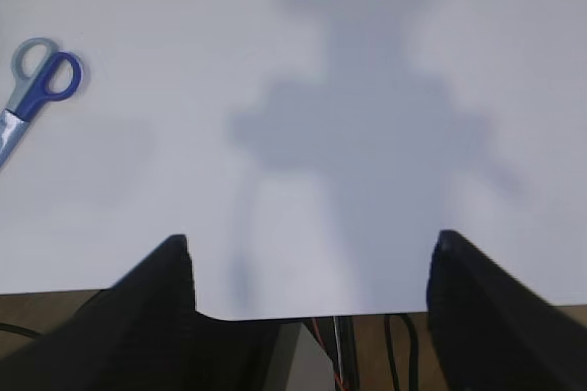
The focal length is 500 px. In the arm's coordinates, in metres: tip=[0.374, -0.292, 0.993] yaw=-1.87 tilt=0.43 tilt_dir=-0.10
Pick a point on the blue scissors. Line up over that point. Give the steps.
Blue scissors: at (31, 92)
Spot straight below the gripper: (330, 179)
Error right in the picture ≈ -0.204 m
Error up in the picture ≈ 0.058 m
Picture right, in the arm's axes = (cos(yaw), sin(yaw)) = (cos(-1.87), sin(-1.87)) = (-0.295, -0.956)
Picture up, in the arm's axes = (-sin(yaw), cos(yaw)) = (0.956, -0.295)
Move = error right × picture right + error up × picture up = -0.204 × (-0.295, -0.956) + 0.058 × (0.956, -0.295) = (0.116, 0.178) m
Target = tip + move = (0.374, -0.292) + (0.116, 0.178) = (0.490, -0.114) m
Distance to move = √(0.116² + 0.178²) = 0.212 m
Lined up to begin with (within 0.02 m)? 0.212 ≥ 0.02, so no
